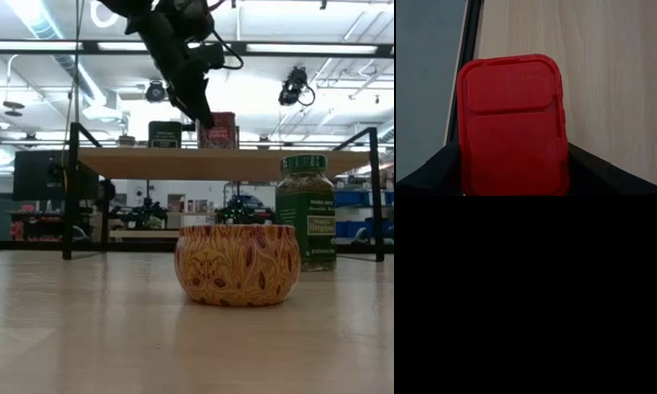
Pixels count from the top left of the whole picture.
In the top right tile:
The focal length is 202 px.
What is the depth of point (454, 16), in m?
1.269
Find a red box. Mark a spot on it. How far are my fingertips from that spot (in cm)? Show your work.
Where the fingertips would meet: at (517, 148), depth ≈ 11.0 cm
Red box: at (512, 127), depth ≈ 8.3 cm
Forward = object depth - fingertip depth = 8.3 - 11.0 = -2.7 cm
Right of the fingertips ≈ -0.4 cm
Down from the fingertips ≈ -1.3 cm
Straight-line distance = √(forward² + right² + down²) = √((-2.7)² + (-0.4)² + (-1.3)²) = 3.0 cm
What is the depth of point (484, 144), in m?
0.083
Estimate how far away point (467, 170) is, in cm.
8.0
